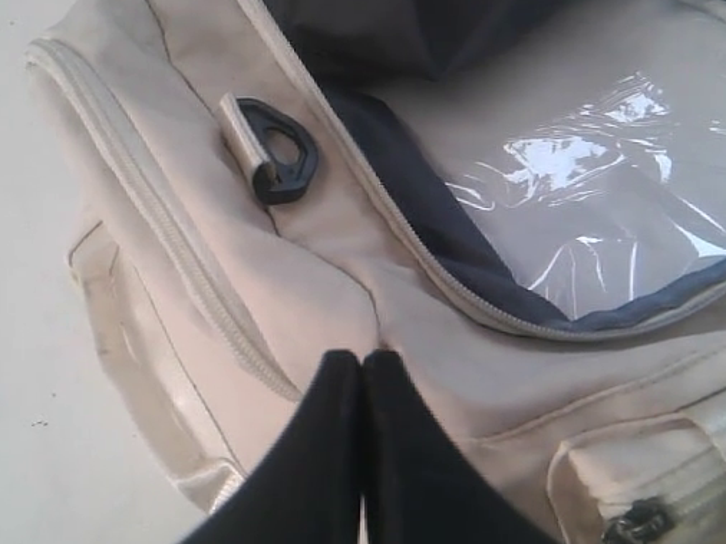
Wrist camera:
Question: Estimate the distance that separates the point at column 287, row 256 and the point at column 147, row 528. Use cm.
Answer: ~19.0 cm.

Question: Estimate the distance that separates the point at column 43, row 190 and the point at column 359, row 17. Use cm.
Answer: ~25.7 cm.

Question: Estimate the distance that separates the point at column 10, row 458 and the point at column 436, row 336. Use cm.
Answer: ~26.3 cm.

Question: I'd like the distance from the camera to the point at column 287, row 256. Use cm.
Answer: ~20.3 cm.

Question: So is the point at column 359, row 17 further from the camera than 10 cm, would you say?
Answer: Yep.

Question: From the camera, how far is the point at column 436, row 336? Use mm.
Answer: ~199 mm.

